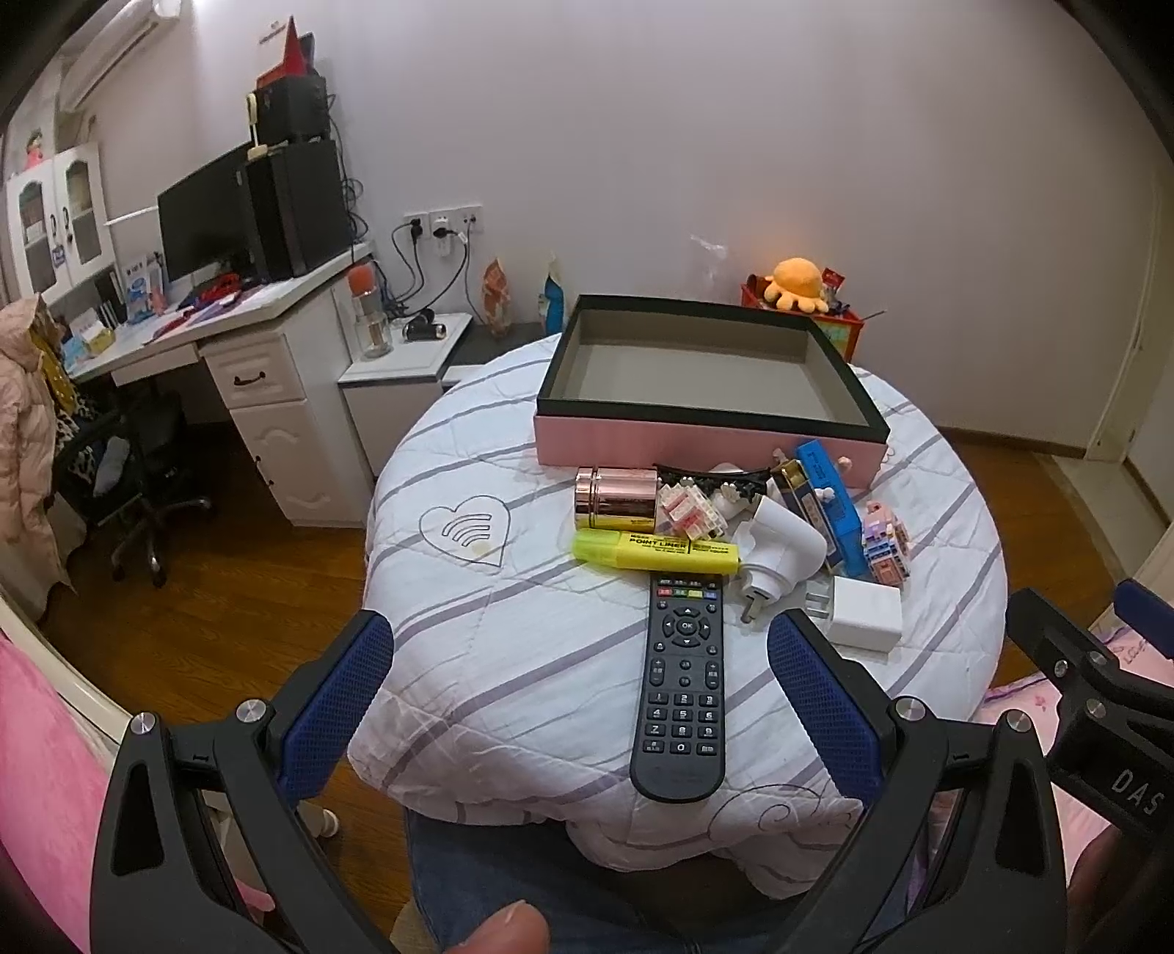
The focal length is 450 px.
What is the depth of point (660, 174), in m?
1.031
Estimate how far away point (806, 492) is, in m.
0.265
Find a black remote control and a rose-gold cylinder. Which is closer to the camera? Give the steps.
Black remote control: pixel (679, 750), depth ≈ 18.2 cm
Rose-gold cylinder: pixel (613, 498), depth ≈ 28.3 cm
Comparison: 18.2 < 28.3
Closer to the camera: black remote control
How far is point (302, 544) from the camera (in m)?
1.235
